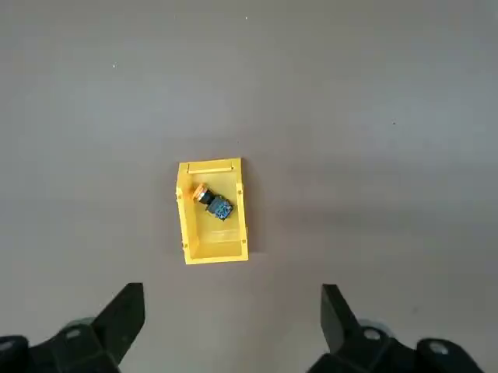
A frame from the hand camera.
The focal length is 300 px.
Operator: Relative to my fingertips, how far to the side is the orange-ended bottle @ 214,202?
A: 67 millimeters to the right
B: 67 millimeters to the left
Robot: B: 67 millimeters to the left
Operator: How far forward is the orange-ended bottle @ 214,202, measured from the fingertips along where the gripper points?
A: 670 millimeters
B: 417 millimeters
C: 161 millimeters
D: 259 millimeters
Robot: B: 417 millimeters
